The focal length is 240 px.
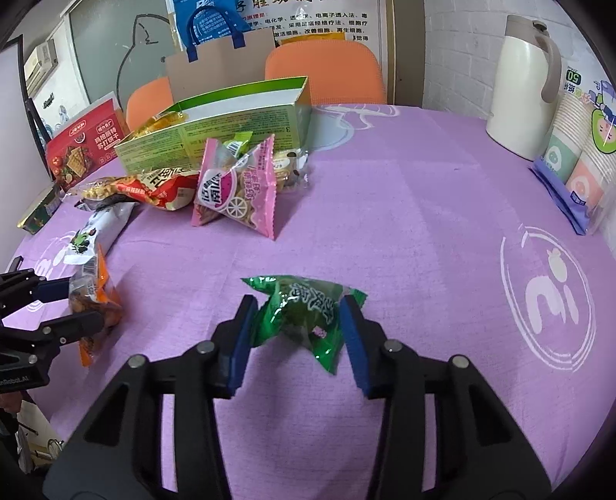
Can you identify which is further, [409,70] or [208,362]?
[409,70]

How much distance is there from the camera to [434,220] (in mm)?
174

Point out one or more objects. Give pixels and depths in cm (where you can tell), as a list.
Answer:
- white kettle [528, 81]
- purple tablecloth [404, 215]: 18.1 cm
- green snack packet [304, 308]: 10.5 cm
- paper bag [220, 62]: 61.2 cm

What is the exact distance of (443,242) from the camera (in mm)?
158

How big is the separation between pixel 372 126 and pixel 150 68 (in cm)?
127.0

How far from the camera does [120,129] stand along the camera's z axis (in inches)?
15.85

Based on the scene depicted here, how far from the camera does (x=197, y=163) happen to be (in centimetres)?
27.3

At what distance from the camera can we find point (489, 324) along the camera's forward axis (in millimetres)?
109

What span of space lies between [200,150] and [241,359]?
257 mm

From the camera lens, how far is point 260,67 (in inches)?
25.05

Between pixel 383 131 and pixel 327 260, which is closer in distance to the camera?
pixel 327 260

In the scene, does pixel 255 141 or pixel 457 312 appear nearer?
pixel 457 312

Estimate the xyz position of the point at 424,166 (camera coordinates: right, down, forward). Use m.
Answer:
(0.143, -0.085, 0.228)

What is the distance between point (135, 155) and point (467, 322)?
1.342ft

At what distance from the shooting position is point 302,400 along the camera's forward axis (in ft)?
0.336

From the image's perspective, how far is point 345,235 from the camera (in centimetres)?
17.5

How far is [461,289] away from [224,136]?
0.892 feet

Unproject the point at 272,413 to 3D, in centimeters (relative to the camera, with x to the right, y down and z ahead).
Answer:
(-1.3, 8.9, 9.9)
